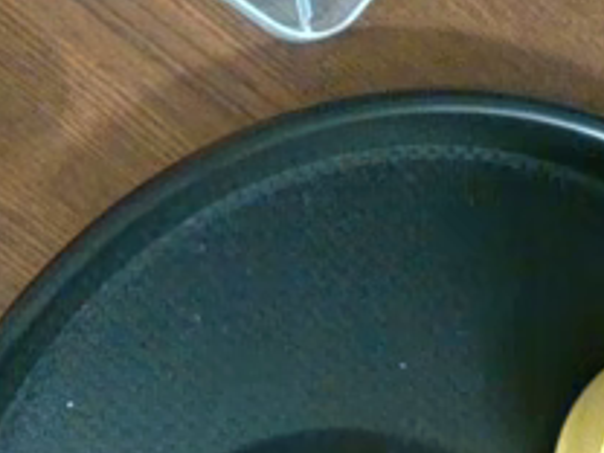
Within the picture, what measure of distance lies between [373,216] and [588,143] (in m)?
0.08

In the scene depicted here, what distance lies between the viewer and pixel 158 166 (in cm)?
30.1

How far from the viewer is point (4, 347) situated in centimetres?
26.9

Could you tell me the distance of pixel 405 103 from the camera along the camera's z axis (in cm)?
30.7

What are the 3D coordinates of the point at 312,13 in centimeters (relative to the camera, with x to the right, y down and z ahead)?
(0.3, -7.0, 31.4)

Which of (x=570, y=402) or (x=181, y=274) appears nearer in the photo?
(x=181, y=274)

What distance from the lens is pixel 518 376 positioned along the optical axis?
0.33m

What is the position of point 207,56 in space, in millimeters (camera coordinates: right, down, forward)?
(-31, -55, 308)

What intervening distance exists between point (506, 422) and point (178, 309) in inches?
4.73

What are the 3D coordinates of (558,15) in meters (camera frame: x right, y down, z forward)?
(0.093, -0.076, 0.345)

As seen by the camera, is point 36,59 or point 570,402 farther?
point 570,402

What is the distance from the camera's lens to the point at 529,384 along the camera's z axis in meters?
0.33

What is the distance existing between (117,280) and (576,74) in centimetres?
18.0

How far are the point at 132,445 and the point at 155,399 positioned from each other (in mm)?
16

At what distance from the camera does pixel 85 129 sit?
29.6 cm

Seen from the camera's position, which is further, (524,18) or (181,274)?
(524,18)

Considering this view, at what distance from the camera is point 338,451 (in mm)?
307

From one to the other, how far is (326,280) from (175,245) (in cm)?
5.1

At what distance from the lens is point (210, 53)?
0.31 m

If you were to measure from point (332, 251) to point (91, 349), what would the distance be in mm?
83

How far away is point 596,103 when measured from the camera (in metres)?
0.35
